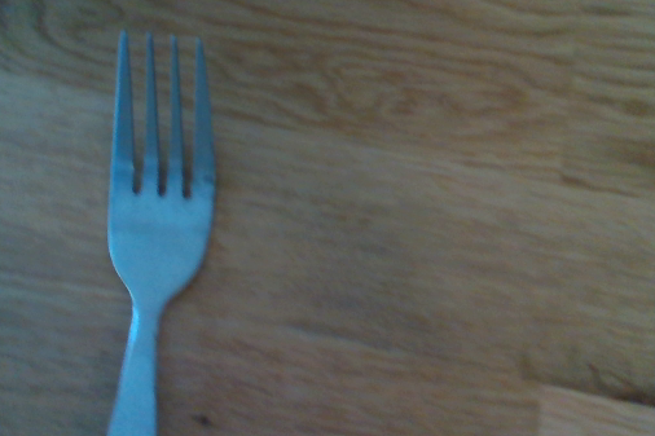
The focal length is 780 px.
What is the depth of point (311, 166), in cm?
21.0
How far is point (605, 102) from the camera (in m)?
0.211
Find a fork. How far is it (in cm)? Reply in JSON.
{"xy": [154, 252], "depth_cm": 20.3}
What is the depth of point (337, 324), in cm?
20.0
